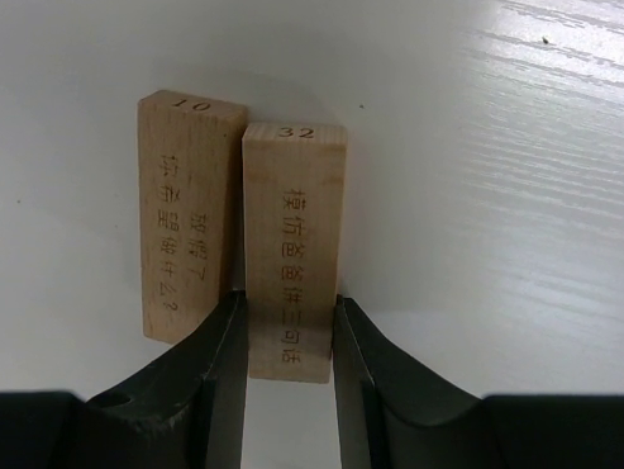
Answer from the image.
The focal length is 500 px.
- front-most of the surface at column 128, row 200, the surface at column 386, row 42: the surface at column 386, row 42
- the surface at column 471, row 19 z distance from camera: 0.109m
- distance between the surface at column 471, row 19 and the surface at column 370, row 55: 0.023m
- the surface at column 438, row 157 camera distance: 0.124m
- point-to-point distance the surface at column 386, row 42–the surface at column 153, row 5: 0.057m
